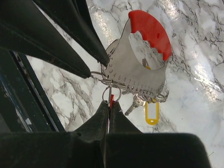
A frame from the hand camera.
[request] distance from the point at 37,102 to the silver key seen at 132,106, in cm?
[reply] Approx. 21.8 centimetres
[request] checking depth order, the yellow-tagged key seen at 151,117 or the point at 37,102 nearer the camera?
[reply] The yellow-tagged key seen at 151,117
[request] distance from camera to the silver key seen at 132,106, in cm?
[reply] Approx. 28.1 centimetres
